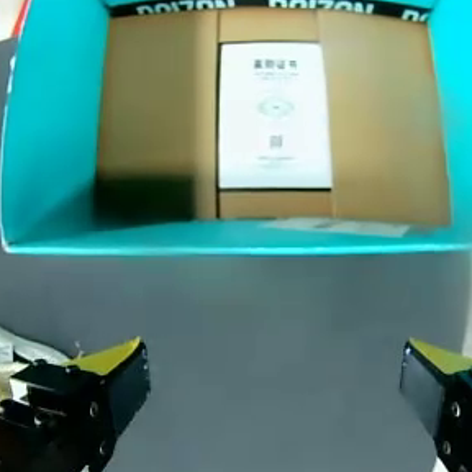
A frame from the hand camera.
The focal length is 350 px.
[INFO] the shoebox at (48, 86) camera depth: 9.3 inches
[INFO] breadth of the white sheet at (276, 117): 4.3 inches
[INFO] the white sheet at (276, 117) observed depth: 13.6 inches
